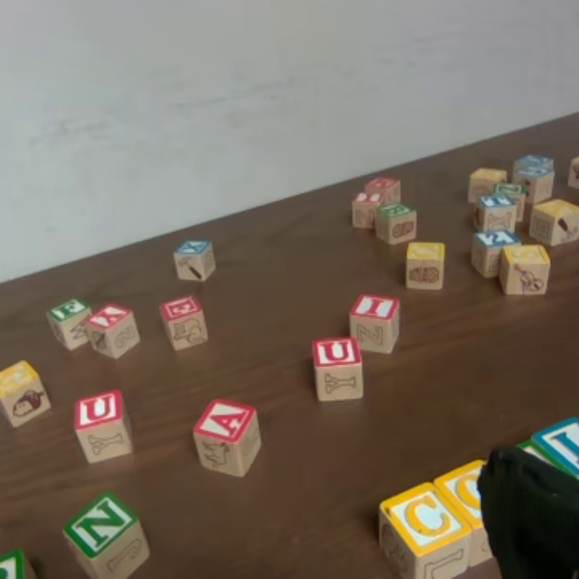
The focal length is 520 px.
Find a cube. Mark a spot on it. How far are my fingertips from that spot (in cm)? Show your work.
Where the fingertips would meet: at (216, 475), depth: about 9.5 cm
Cube: at (227, 431), depth: about 29.7 cm
Forward = object depth - fingertip depth = 29.7 - 9.5 = 20.2 cm
Right of the fingertips: about 0.4 cm
Down from the fingertips: about 4.6 cm
Distance = sqrt(forward^2 + right^2 + down^2) = sqrt(20.2^2 + 0.4^2 + 4.6^2) = 20.7 cm
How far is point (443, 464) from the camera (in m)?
0.292
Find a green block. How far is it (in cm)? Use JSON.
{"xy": [102, 521], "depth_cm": 25.9}
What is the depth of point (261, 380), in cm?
37.8
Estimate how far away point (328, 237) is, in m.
0.558
